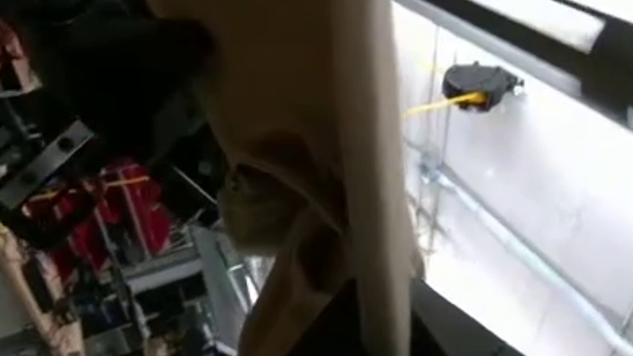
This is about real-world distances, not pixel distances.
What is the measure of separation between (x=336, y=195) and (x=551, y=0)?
1430 millimetres

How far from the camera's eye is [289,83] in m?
0.14

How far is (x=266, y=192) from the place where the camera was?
0.14 metres

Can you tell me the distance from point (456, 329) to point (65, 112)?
0.21 metres

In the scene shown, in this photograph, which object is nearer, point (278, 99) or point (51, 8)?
point (278, 99)

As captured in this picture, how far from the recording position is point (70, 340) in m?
2.86

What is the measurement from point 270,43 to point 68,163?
0.486 ft

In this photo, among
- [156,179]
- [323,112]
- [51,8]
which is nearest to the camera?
[323,112]

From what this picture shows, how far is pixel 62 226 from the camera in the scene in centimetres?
26.1

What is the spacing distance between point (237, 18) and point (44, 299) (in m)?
2.80

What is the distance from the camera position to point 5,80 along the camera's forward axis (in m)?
2.13

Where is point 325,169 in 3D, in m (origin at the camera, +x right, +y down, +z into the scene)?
(0.002, -0.002, 0.132)

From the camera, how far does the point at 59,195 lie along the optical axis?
253 millimetres

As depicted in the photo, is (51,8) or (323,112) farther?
(51,8)

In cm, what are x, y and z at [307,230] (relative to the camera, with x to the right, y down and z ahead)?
(-0.2, 1.3, 13.1)

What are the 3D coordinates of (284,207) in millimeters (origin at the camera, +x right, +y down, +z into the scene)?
(-8, 8, 141)

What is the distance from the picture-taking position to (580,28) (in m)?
1.26

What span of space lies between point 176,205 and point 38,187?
6.8 centimetres

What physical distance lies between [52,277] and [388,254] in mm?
3010

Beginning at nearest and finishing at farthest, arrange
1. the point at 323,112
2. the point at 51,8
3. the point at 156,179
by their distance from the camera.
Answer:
the point at 323,112 → the point at 156,179 → the point at 51,8

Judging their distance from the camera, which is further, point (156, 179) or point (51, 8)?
point (51, 8)

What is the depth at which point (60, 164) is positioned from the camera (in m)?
0.24

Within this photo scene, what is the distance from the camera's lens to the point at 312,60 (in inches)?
5.34
